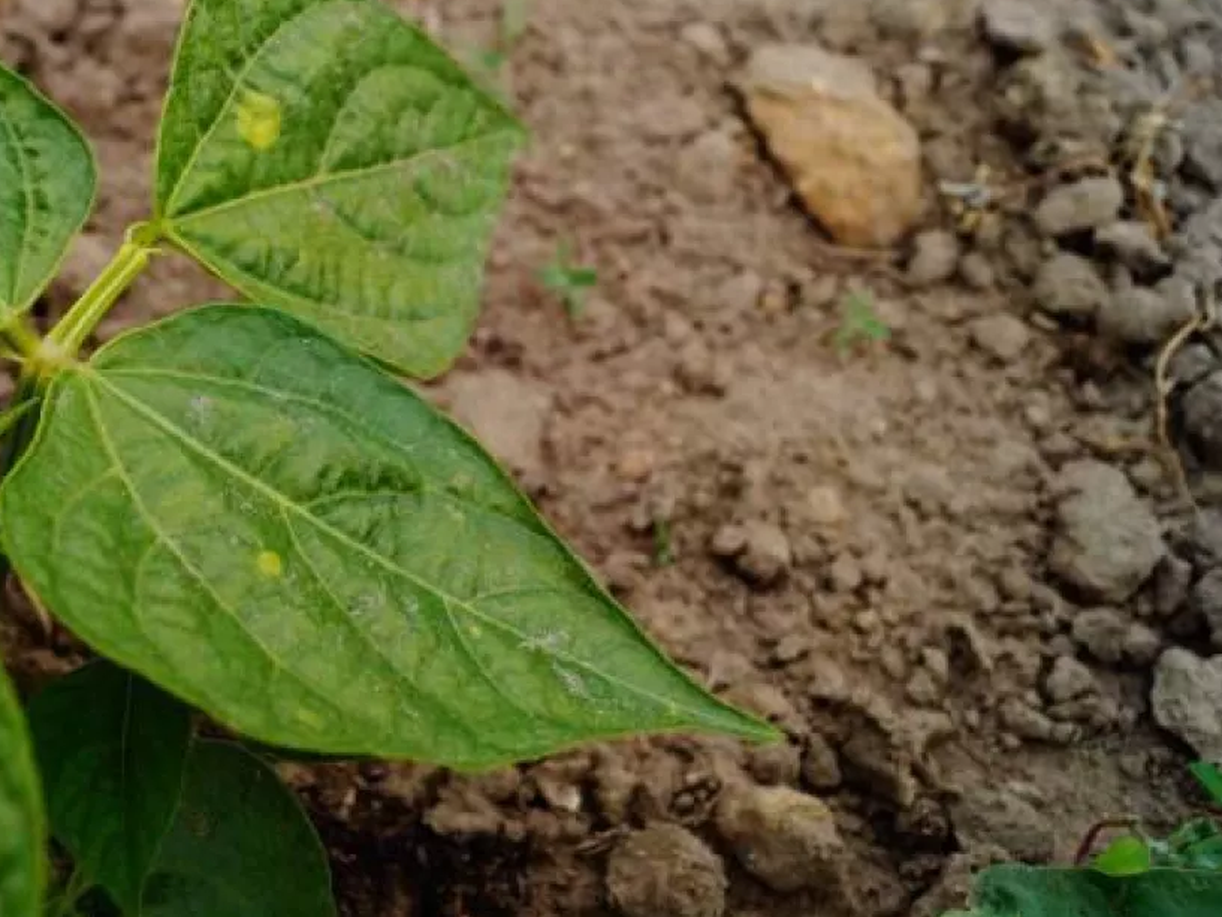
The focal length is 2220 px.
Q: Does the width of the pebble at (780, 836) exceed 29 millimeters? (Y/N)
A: N
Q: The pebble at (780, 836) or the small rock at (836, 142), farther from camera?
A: the small rock
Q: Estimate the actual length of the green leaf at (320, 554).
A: about 94 millimeters
